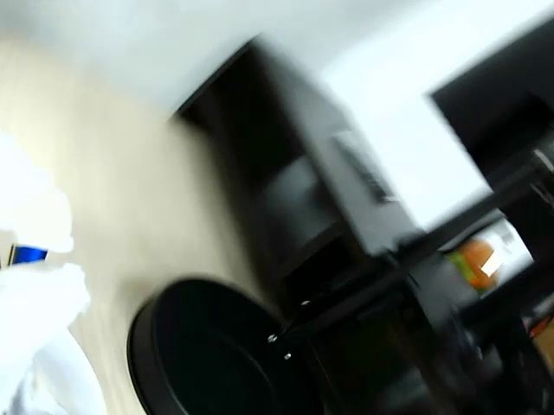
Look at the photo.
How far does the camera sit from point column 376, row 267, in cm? 31.3
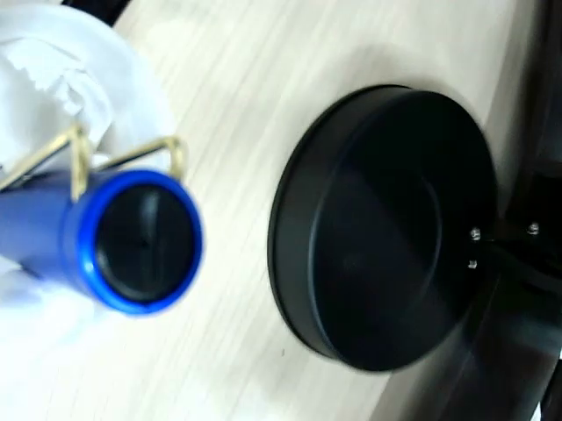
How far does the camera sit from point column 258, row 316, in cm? 23.8
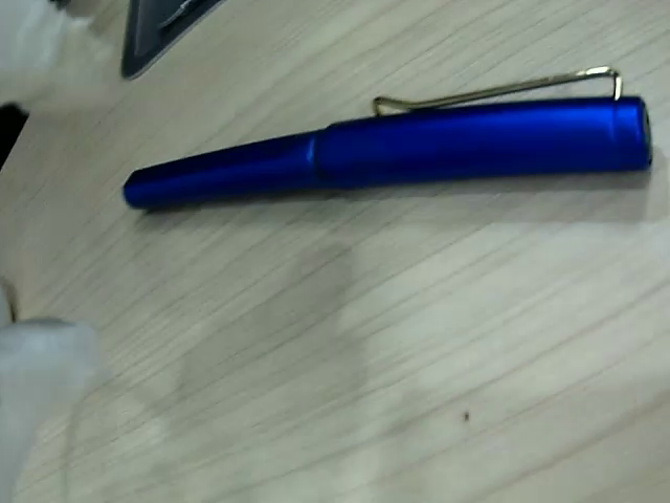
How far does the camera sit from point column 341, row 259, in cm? 12.0
